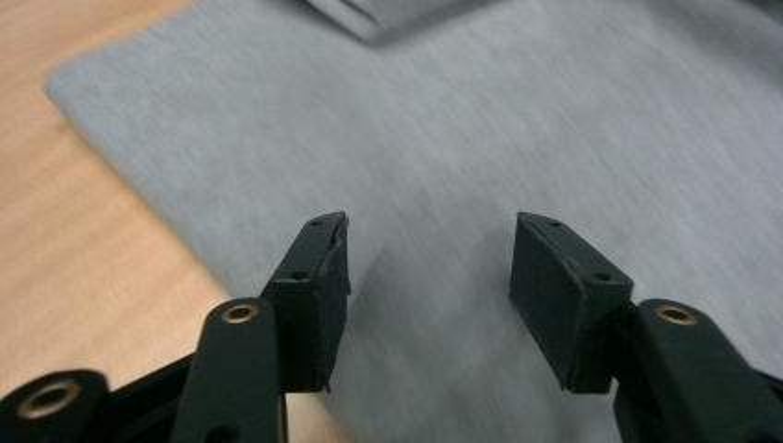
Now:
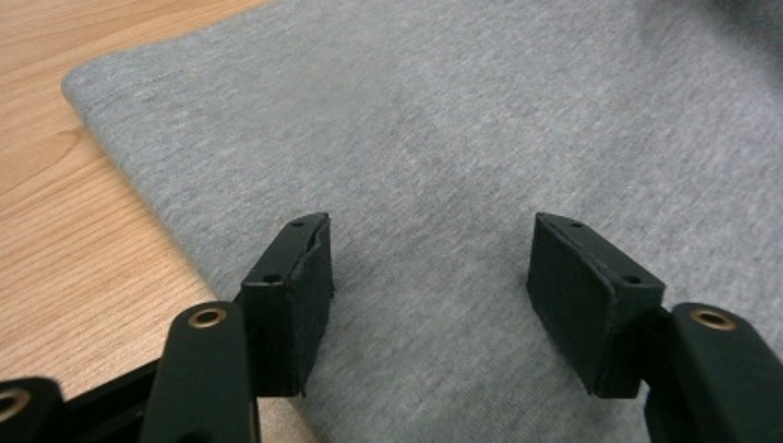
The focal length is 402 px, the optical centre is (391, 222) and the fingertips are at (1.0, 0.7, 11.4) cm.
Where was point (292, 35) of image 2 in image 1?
[239, 31]
